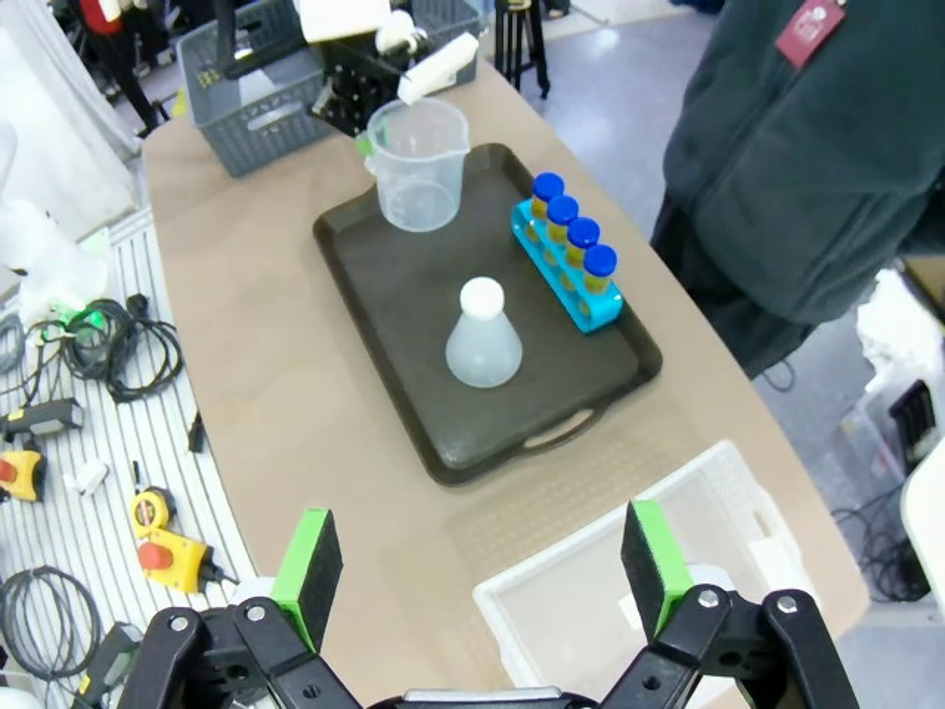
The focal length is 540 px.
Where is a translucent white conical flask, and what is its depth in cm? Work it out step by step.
Pixel: (483, 347)
Edges: (452, 333), (516, 333)
Size in the image = 516 − 452 = 64 px
Real size ≈ 6.4 cm
Distance from the camera = focal length × real size ÷ size in the image = 540 × 6.4 ÷ 64 = 54.0 cm
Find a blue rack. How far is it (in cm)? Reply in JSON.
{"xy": [592, 310], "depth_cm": 56.2}
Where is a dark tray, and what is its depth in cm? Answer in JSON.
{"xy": [399, 279], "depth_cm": 64.5}
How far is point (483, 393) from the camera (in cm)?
58.8
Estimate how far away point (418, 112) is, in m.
0.506
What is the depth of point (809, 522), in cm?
51.6
